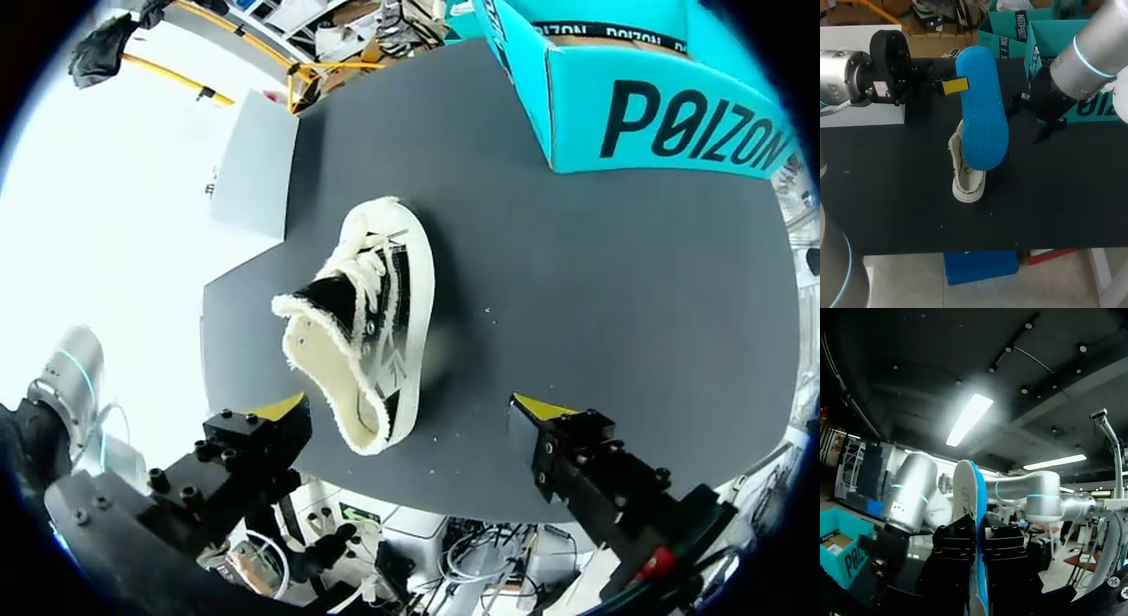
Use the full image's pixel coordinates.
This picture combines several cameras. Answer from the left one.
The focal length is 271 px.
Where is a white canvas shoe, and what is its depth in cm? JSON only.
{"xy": [364, 321], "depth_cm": 19.4}
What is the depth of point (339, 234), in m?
0.339
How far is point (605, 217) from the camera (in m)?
0.198
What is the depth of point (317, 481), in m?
1.333
